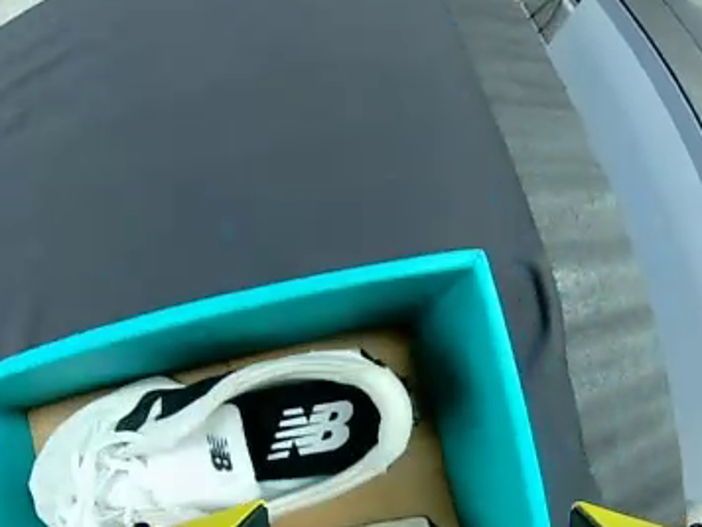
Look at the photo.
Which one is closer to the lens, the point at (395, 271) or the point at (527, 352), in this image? The point at (395, 271)
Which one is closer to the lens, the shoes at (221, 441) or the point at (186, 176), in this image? The shoes at (221, 441)
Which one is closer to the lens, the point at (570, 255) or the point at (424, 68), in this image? The point at (570, 255)
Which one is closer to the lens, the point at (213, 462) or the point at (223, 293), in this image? The point at (213, 462)
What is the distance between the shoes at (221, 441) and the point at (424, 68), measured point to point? Roughly 405 millimetres
